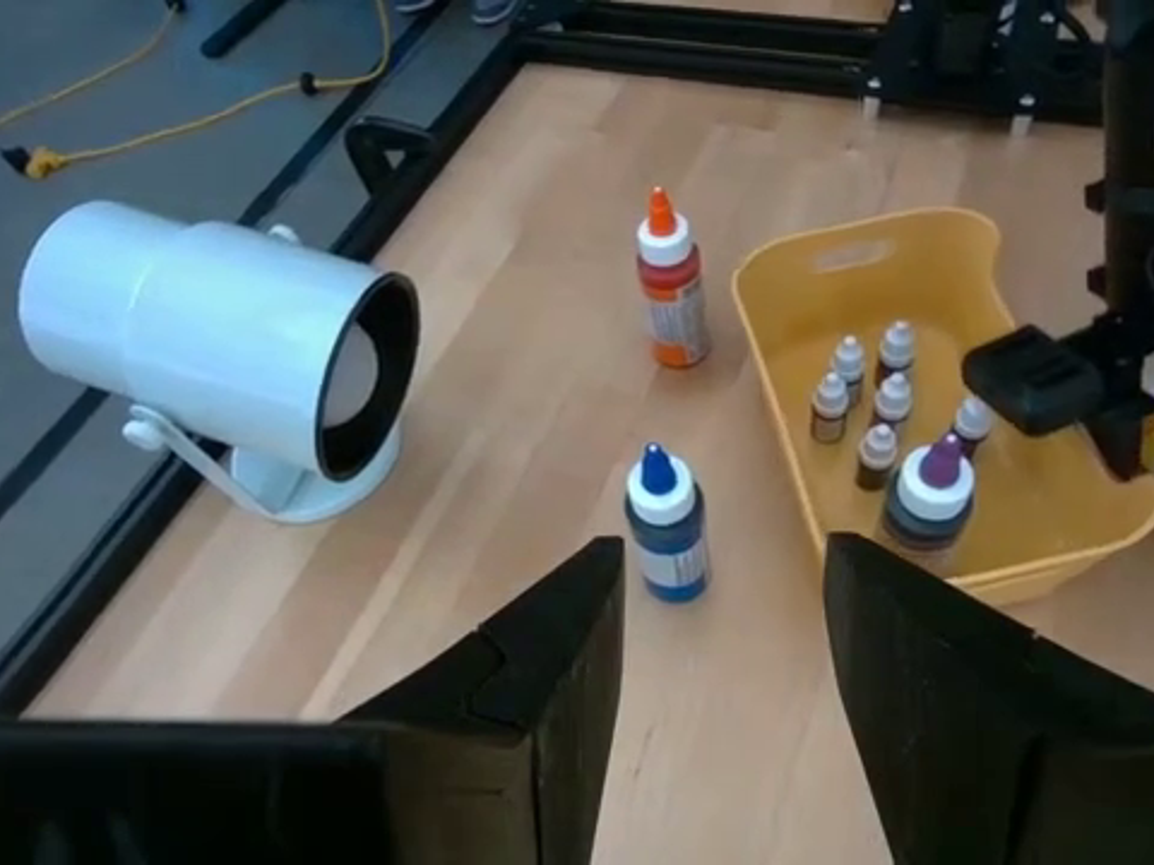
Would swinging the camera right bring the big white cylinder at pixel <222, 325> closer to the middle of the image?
no
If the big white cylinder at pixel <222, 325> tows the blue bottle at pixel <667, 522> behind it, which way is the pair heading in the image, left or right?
left
